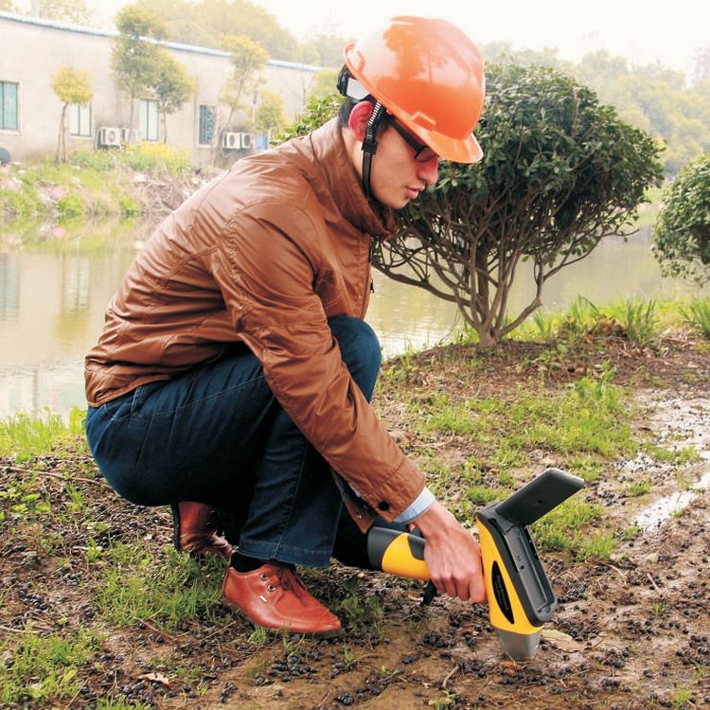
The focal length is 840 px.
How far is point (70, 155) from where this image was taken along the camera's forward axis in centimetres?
2580

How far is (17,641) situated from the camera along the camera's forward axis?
1993 mm

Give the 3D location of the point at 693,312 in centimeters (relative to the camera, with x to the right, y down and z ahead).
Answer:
(238, -30, 591)

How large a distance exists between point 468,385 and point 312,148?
2466mm

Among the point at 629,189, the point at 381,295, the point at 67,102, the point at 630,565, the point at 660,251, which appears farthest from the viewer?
the point at 67,102

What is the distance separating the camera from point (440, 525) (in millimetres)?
1927

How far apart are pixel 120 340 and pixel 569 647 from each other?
4.36ft

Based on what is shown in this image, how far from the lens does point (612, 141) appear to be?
4.41 meters

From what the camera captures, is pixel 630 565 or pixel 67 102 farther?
pixel 67 102

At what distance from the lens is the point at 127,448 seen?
208 cm

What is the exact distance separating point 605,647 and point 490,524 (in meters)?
0.44

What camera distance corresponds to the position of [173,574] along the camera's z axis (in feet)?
7.62

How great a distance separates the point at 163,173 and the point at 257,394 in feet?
77.0

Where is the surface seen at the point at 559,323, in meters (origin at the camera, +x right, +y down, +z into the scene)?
(1.36, -0.21, 5.59)

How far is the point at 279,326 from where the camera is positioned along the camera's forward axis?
1.81 meters

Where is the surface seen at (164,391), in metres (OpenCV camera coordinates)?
(-0.47, 0.09, 2.05)

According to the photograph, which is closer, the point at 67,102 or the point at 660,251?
the point at 660,251

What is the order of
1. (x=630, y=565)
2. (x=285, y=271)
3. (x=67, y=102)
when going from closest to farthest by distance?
(x=285, y=271)
(x=630, y=565)
(x=67, y=102)

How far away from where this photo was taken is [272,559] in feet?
6.79

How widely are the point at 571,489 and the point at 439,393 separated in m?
2.27

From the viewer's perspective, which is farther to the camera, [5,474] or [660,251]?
[660,251]

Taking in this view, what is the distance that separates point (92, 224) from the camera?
1886cm

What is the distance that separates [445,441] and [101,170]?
73.3 feet
